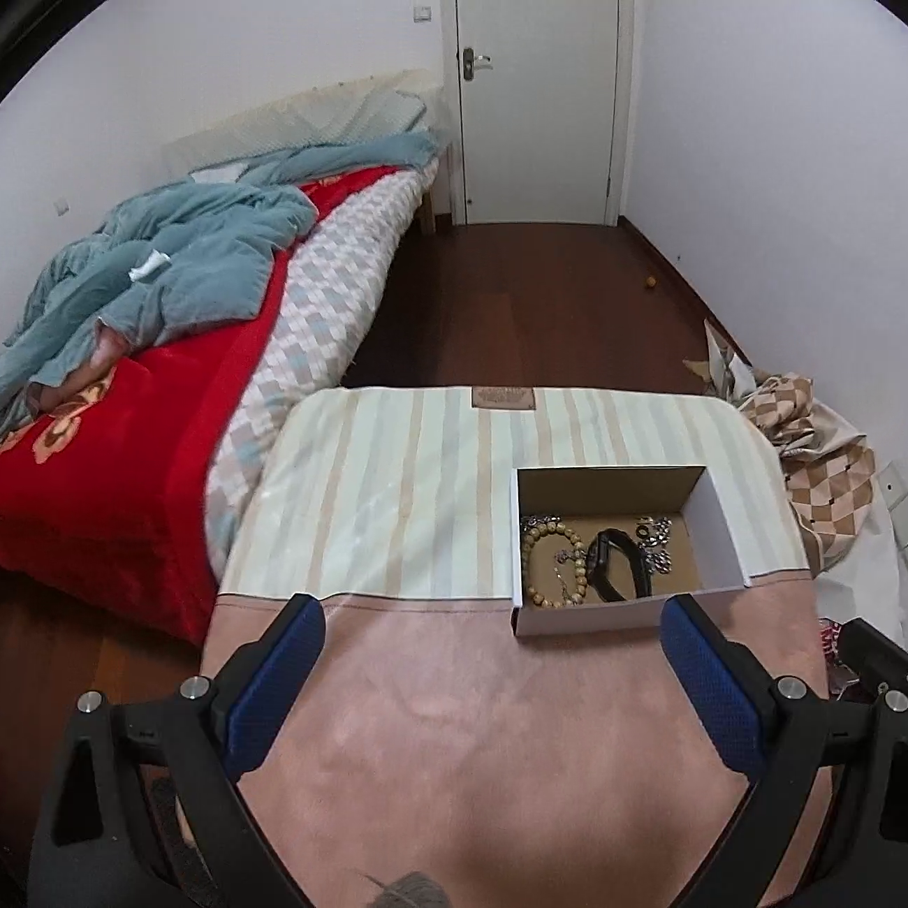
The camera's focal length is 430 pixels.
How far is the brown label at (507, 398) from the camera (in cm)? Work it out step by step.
Real span ≈ 7.6 cm
Edges: (471, 397), (535, 399)
Span in pixels = sqrt((535 - 471)^2 + (399 - 397)^2) = 64 px
Depth = focal length * real span / span in pixels = 430 * 7.6 / 64 = 51.1 cm
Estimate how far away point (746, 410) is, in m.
0.771
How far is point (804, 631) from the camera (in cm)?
31.3
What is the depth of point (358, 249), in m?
0.805
